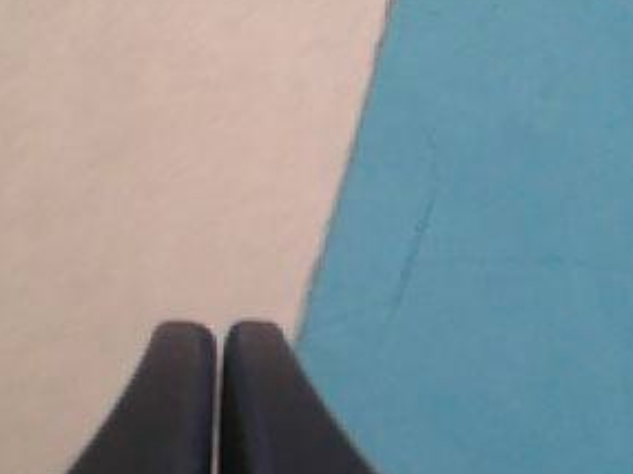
**Question:** Let me know the depth of pixel column 49, row 320.
**Answer:** 21.9 cm

**Question:** I want to know how far pixel column 355, row 204 is from the camera.
**Answer:** 24.3 cm

**Question:** Work out how far pixel column 620, row 388 is from the camera's viewpoint.
**Answer:** 23.5 cm

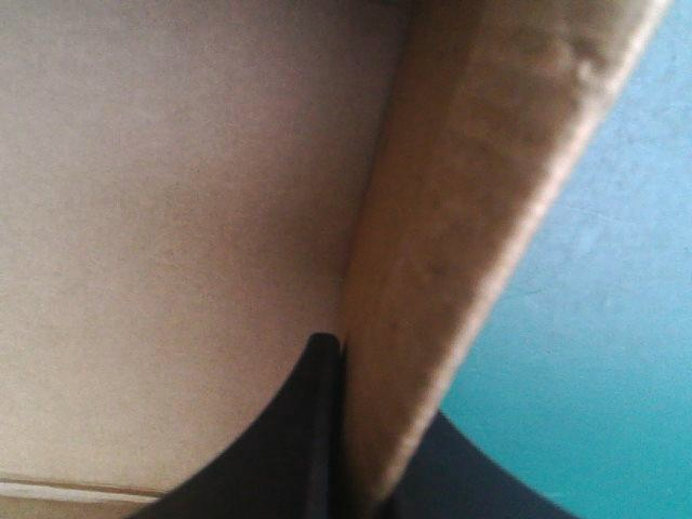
**Question:** Let me know the depth of pixel column 557, row 233.
**Answer:** 16.0 cm

**Question:** I want to know how far pixel column 247, row 448 is from the camera.
**Answer:** 7.5 cm

**Question:** Work out how far pixel column 118, row 431 is from the camera's viewpoint.
**Answer:** 18.0 cm

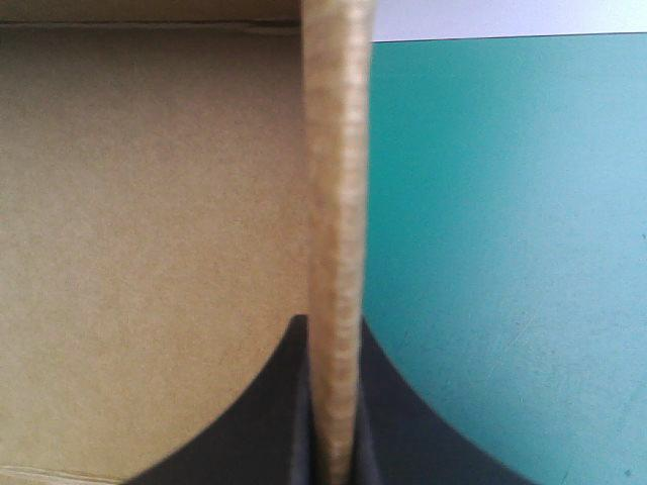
**Question:** Let me know the depth of pixel column 639, row 45.
**Answer:** 47.0 cm

**Question:** I want to know how far pixel column 388, row 241 is from the camera.
**Answer:** 47.6 cm

**Question:** Work out how far pixel column 427, row 28 is from the camera's viewpoint.
**Answer:** 59.6 cm

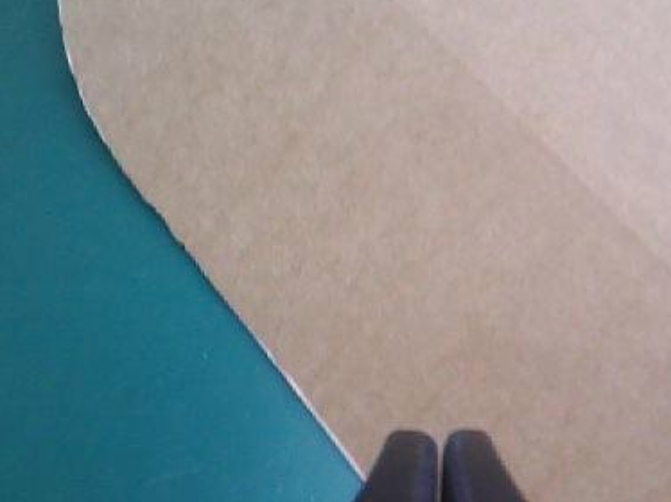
**Question:** Let me know the depth of pixel column 78, row 253.
**Answer:** 28.4 cm

**Question:** I want to know how far pixel column 388, row 427 is from the camera.
**Answer:** 24.3 cm

**Question:** Work out how far pixel column 151, row 190 is from the camera's viewpoint.
**Answer:** 28.6 cm

